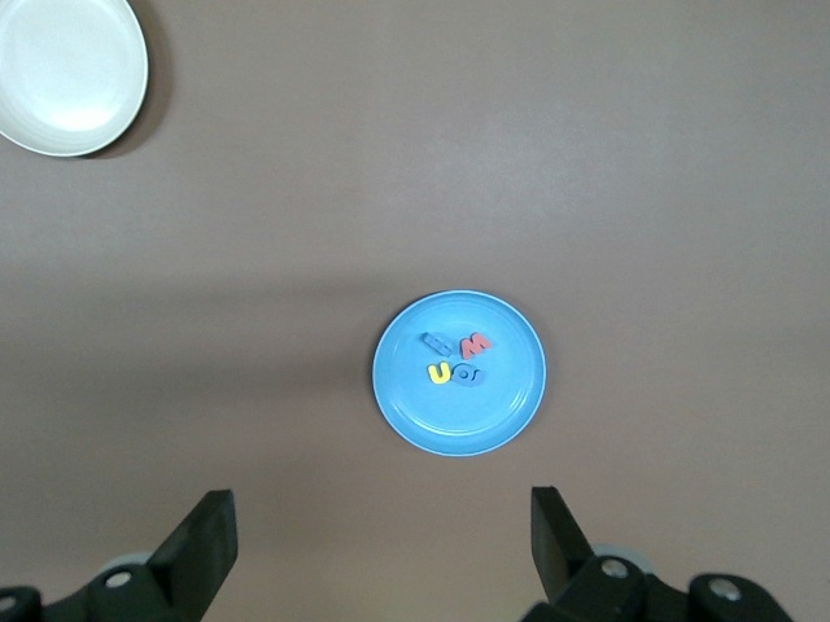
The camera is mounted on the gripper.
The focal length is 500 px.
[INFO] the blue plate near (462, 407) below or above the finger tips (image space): Above.
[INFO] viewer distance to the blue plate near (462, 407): 0.599m.
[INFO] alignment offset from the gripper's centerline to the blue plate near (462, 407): Right 0.068m and down 0.103m.
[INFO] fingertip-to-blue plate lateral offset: Right 0.068m.
